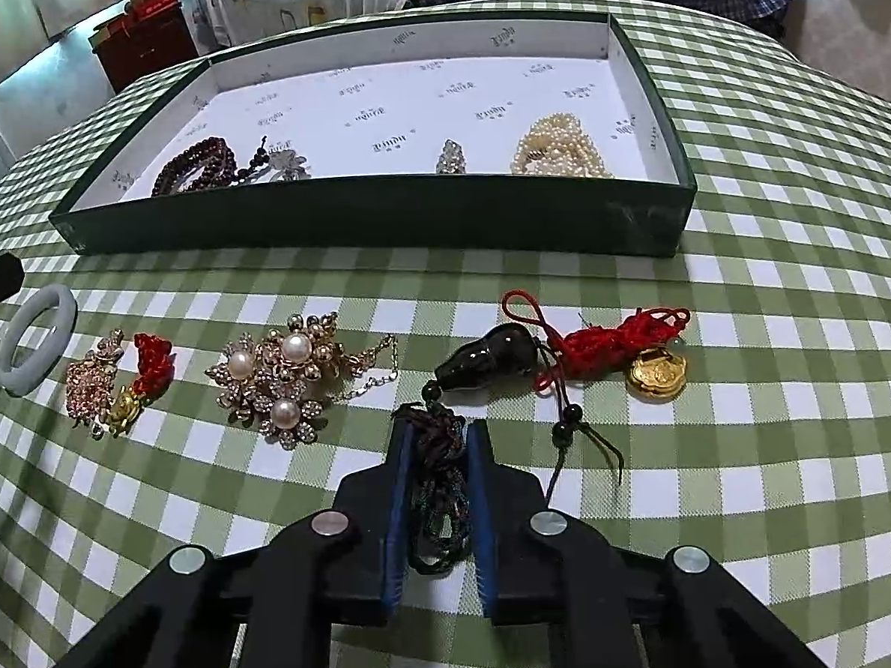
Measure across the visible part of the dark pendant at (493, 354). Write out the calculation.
Actual size: about 3.1 cm
Edges: (434, 373), (535, 342)
Size in pixels = sqrt((535 - 434)^2 + (373 - 342)^2) = 106 px
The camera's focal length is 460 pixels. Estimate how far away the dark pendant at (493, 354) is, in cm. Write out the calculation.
Distance from the camera = focal length * actual size / size in pixels = 460 * 3.1 / 106 = 13.5 cm
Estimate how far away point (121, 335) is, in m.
0.176
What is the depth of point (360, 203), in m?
0.164
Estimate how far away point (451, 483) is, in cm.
11.5
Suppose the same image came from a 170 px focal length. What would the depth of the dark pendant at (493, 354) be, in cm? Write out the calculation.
Distance from the camera = focal length * actual size / size in pixels = 170 * 3.1 / 106 = 5.0 cm
